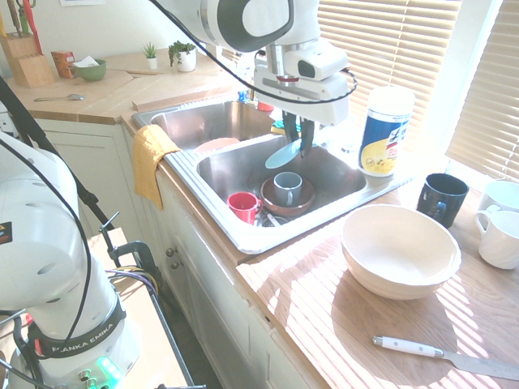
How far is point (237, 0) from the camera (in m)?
0.386
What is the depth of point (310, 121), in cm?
57.8
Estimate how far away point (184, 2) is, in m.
0.457
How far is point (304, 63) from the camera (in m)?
0.473
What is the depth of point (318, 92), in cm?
50.6
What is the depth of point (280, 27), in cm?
42.2
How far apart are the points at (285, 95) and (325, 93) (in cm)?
10.1
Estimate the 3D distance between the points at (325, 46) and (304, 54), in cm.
4.4
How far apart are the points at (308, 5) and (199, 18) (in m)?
0.152
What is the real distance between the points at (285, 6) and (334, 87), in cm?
13.3
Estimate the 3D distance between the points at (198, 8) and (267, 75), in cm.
17.4
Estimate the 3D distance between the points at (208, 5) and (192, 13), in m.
0.048
